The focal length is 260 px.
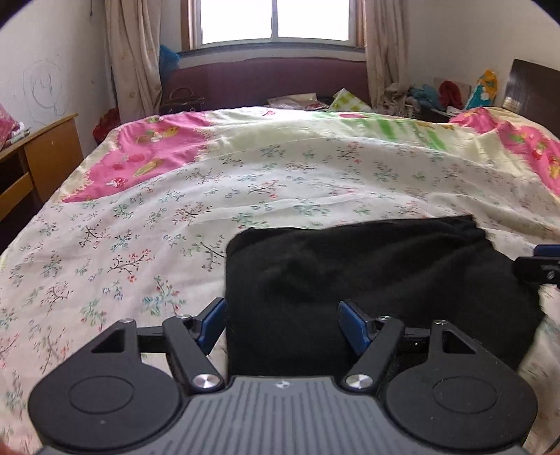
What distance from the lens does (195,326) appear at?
9.9 centimetres

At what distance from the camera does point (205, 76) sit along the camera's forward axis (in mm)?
1508

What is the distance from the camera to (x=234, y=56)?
1.546 m

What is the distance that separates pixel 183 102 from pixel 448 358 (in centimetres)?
188.9

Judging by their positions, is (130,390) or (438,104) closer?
(130,390)

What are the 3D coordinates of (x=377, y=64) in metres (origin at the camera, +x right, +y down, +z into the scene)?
(0.701, -1.304, 1.521)

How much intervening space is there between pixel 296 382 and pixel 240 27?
2.243m

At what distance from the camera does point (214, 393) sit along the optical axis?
0.056 m

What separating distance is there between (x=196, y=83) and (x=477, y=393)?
6.470 ft

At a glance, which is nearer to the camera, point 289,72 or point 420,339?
point 420,339

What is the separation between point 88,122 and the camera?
1.322m

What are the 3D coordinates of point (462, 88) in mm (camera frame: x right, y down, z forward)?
(1279, -1084, 1293)

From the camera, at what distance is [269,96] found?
165.3 cm

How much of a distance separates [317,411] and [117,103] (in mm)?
2153

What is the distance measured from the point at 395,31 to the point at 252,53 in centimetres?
110.4

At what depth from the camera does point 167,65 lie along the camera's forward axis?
1.429 metres

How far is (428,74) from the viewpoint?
1.560 m

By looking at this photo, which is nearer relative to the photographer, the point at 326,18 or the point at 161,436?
the point at 161,436

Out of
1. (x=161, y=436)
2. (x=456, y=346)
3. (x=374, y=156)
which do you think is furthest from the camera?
(x=374, y=156)

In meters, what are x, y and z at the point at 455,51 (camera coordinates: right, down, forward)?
(1.323, -1.446, 1.262)

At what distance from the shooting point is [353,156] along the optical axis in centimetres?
48.4

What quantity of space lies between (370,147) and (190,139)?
484mm

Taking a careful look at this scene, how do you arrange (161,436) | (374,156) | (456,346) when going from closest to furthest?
(161,436) → (456,346) → (374,156)
